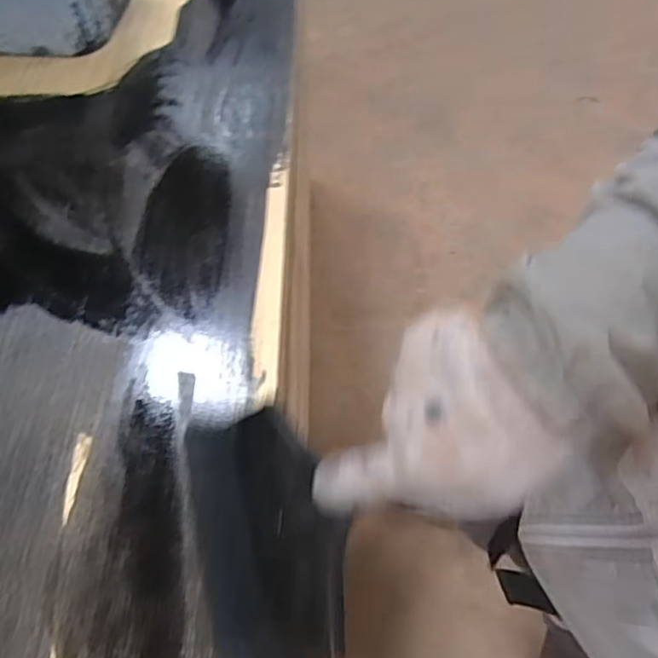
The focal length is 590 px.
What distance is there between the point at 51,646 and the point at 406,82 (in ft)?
6.776

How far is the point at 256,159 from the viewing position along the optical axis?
602 millimetres

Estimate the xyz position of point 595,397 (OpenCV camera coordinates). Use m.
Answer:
(0.126, 0.030, 0.287)

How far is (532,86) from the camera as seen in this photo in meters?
2.030

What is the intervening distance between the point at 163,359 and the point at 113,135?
0.926 ft

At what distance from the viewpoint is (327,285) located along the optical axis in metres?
1.580

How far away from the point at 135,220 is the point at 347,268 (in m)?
1.076

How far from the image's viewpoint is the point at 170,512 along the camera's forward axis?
434mm

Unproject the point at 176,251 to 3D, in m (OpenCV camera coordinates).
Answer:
(-0.142, -0.075, 0.542)

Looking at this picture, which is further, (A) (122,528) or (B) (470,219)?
(B) (470,219)

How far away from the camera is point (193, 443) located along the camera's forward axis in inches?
17.75

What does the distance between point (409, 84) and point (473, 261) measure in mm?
850

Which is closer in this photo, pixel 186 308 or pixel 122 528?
pixel 122 528

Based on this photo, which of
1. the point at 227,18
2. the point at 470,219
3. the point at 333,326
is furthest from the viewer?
the point at 470,219

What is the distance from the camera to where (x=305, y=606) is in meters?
0.385

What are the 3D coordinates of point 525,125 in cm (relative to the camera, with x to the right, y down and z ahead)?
(67.8, -70.3, 193.8)

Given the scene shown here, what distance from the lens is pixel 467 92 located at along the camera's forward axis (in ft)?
6.735

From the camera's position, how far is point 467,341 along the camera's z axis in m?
0.323

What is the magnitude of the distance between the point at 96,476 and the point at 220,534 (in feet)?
0.340

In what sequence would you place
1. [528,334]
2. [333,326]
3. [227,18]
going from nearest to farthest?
[528,334], [227,18], [333,326]

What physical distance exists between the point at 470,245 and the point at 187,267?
125.5 centimetres

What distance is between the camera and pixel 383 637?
1.222 meters

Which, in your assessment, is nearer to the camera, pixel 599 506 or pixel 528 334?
pixel 528 334
